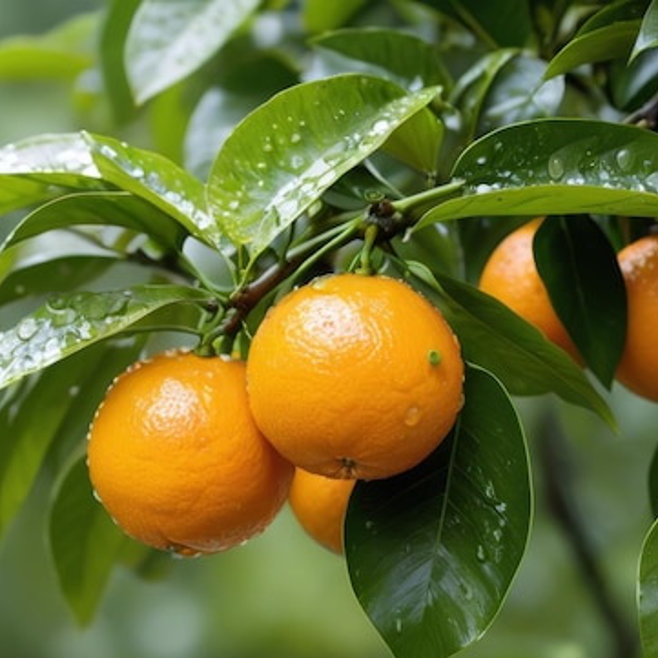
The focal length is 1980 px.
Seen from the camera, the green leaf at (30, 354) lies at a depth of 626 millimeters.
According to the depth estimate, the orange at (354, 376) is 611 millimeters from the camera.
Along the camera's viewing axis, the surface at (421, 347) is 616 millimeters out.
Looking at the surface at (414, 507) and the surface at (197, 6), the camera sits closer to the surface at (414, 507).
